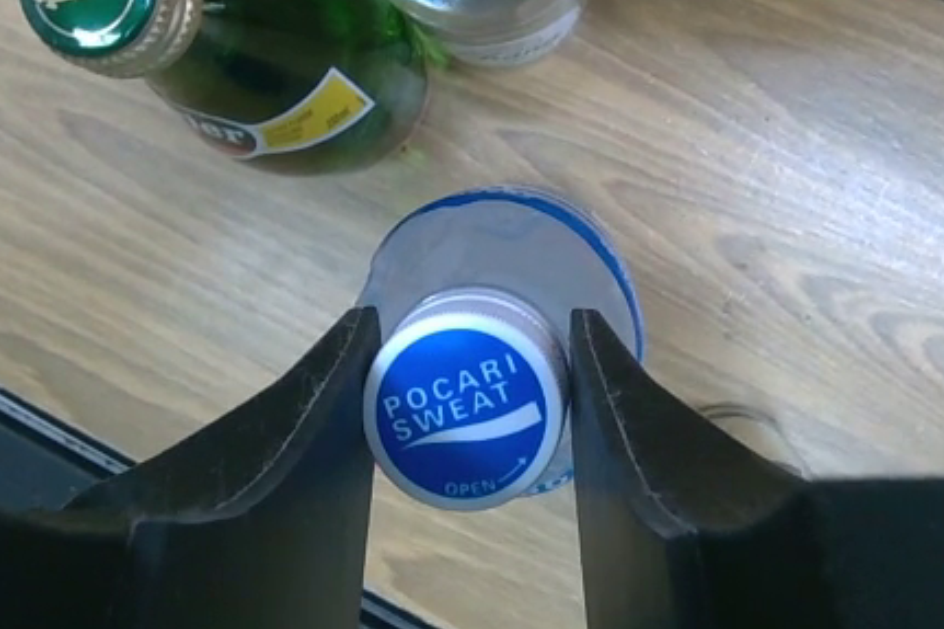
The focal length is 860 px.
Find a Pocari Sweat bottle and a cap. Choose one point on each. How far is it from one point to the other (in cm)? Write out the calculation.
Pocari Sweat bottle: pixel (476, 283), depth: about 13.5 cm
Cap: pixel (467, 378), depth: about 12.2 cm
Difference in the image plane: about 1.2 cm
Depth difference = 13.5 - 12.2 = 1.3 cm
Distance = sqrt(difference in the image plane^2 + depth difference^2) = sqrt(1.2^2 + 1.3^2) = 1.8 cm
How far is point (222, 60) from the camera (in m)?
0.182
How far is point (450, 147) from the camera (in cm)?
33.0
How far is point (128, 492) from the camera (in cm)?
7.6
